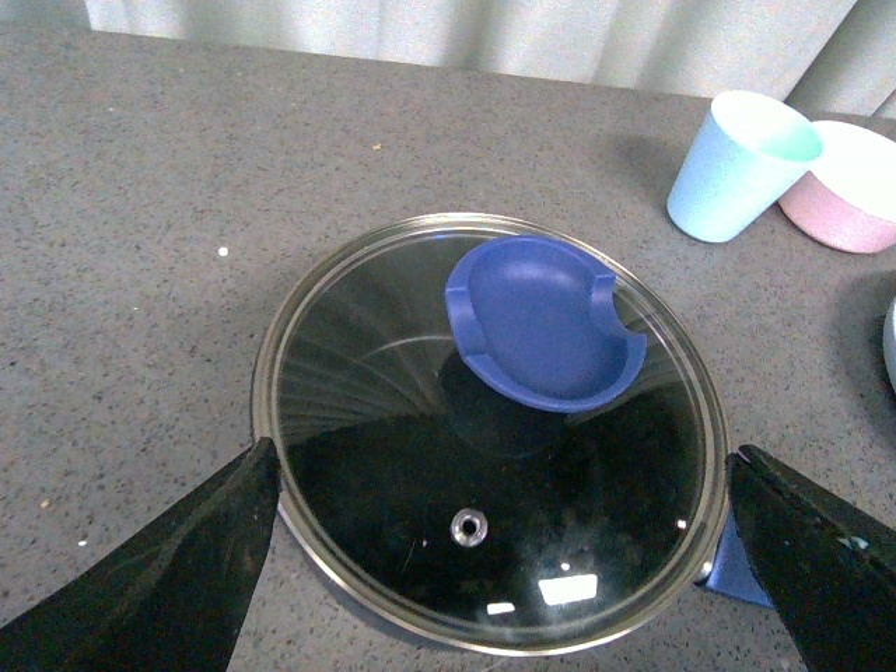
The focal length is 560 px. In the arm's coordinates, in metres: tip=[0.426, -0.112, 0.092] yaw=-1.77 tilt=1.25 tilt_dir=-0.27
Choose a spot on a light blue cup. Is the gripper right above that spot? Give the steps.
Light blue cup: pixel (766, 157)
Spot straight below the gripper: (419, 595)
Gap right in the picture ≈ 0.198 m
Gap up in the picture ≈ 0.256 m
Picture right, in the arm's axes = (cos(yaw), sin(yaw)) = (cos(-1.77), sin(-1.77)) = (-0.198, -0.980)
Picture up, in the arm's axes = (-sin(yaw), cos(yaw)) = (0.980, -0.198)
Move = gap right × picture right + gap up × picture up = 0.198 × (-0.198, -0.980) + 0.256 × (0.980, -0.198) = (0.212, -0.245) m
New position = tip + move = (0.426, -0.112) + (0.212, -0.245) = (0.638, -0.357) m
Length of the move = √(0.212² + (-0.245)²) = 0.324 m
Lined up (within 0.02 m)? 0.324 ≥ 0.02, so no
